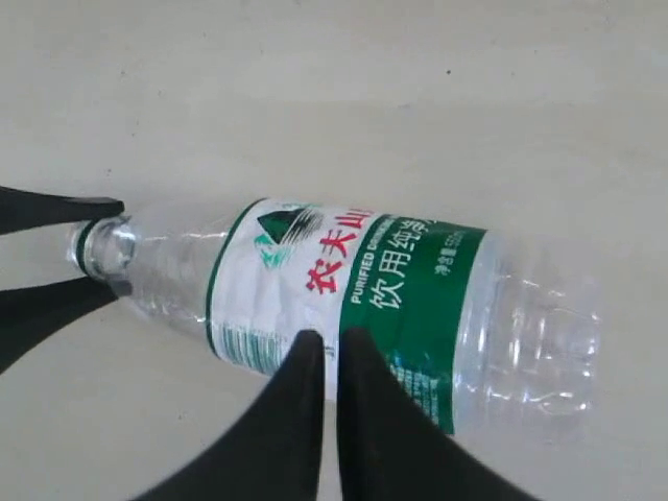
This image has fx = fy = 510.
Question: What is the depth value of the bottle at (418,283) (cm)?
Answer: around 15.2 centimetres

Question: Depth reading at the spot at (561,381) (cm)?
Answer: around 18.9 centimetres

Question: What's the as-the-crow-flies distance from the spot at (503,427) to the bottle at (418,283) (cm)?
Answer: around 8.2 centimetres

Question: In this picture, how far from the camera is the spot at (643,99) (cm)?
Answer: around 19.2 centimetres

Question: What depth would a depth sensor at the camera report for the spot at (625,96) (cm)?
Answer: around 19.5 centimetres

Question: Which of the spot at (449,70) and the spot at (78,371) is the camera farther from?
Answer: the spot at (78,371)

Question: Tell me how far into the scene the spot at (503,427) sits, measured from the camera. Measure in cm.
Answer: around 19.5 centimetres

